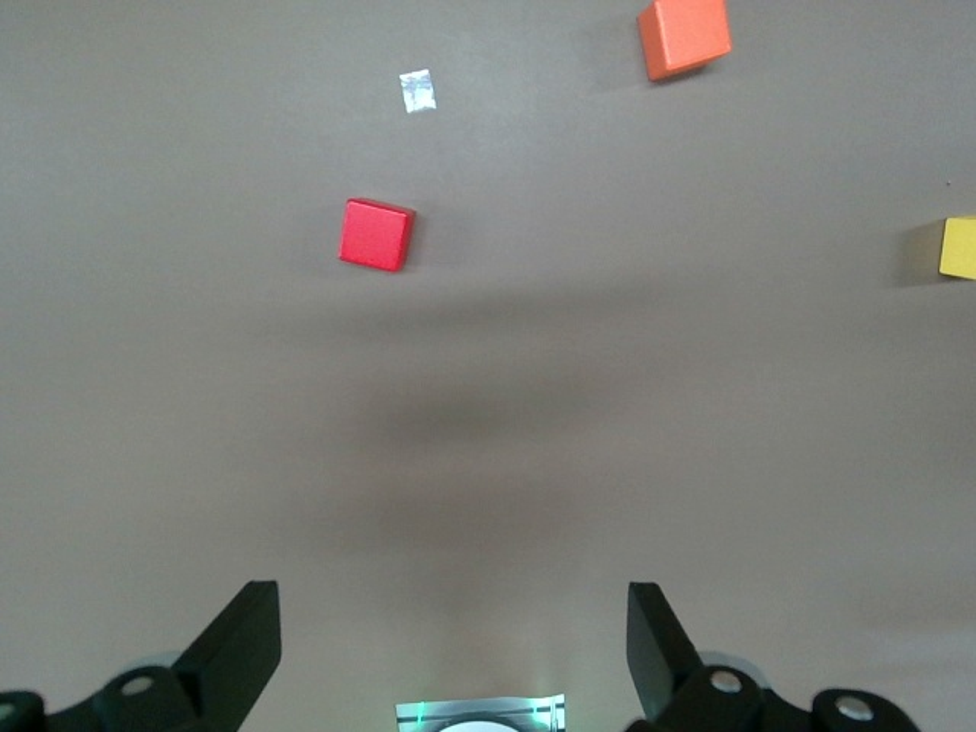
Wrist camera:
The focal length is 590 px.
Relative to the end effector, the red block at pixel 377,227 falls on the left.
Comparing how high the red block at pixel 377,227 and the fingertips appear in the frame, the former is higher.
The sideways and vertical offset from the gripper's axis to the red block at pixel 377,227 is 3.2 in to the left and 5.9 in up.
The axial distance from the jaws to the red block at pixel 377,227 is 12.6 in.
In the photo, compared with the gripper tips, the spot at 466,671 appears lower.
